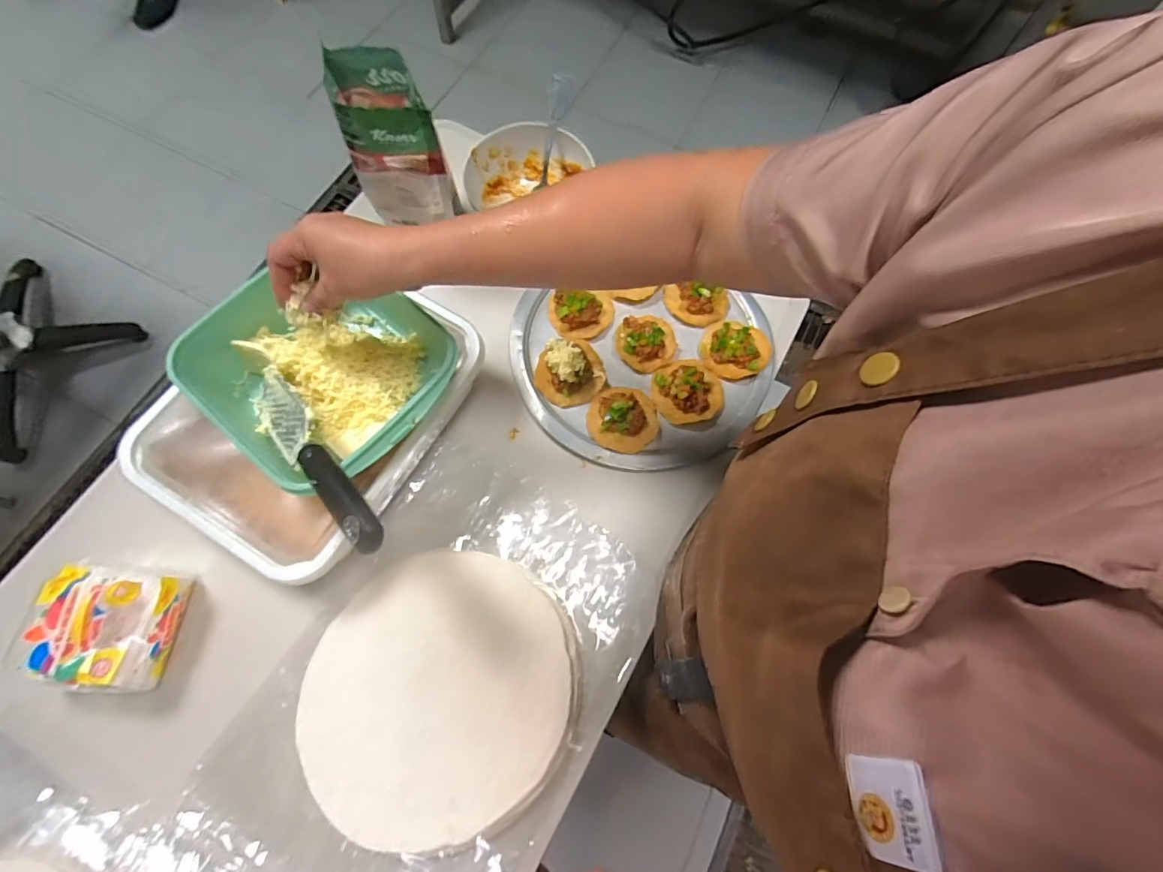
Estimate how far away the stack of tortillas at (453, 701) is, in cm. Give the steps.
Opposite edges: (433, 551), (433, 852)
Physical size ≈ 28.3 cm
Size in the image = 852 − 551 = 301 px
Focal length ≈ 510 px
Distance = focal length × physical size / size in the image = 510 × 28.3 / 301 = 48.0 cm
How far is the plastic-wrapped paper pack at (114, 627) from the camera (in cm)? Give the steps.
Opposite edges: (23, 627), (180, 627)
Physical size ≈ 14.7 cm
Size in the image = 180 − 23 = 157 px
Distance = focal length × physical size / size in the image = 510 × 14.7 / 157 = 47.8 cm
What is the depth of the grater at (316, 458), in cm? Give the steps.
Opposite edges: (264, 369), (378, 549)
Physical size ≈ 17.3 cm
Size in the image = √((378 − 264)² + (549 − 369)²) = 213 px
Distance = focal length × physical size / size in the image = 510 × 17.3 / 213 = 41.4 cm
